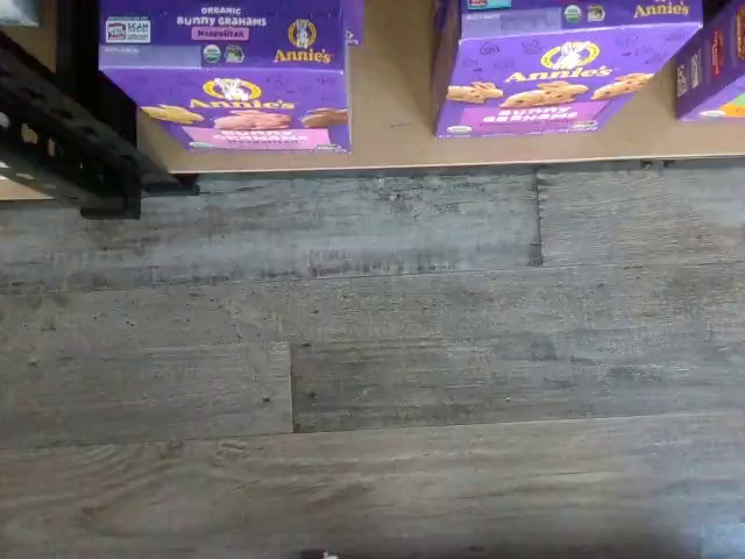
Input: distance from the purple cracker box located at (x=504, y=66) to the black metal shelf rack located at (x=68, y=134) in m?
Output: 0.30
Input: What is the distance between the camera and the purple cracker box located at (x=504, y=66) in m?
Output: 0.44
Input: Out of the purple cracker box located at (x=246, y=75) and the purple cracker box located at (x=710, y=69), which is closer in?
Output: purple cracker box located at (x=246, y=75)
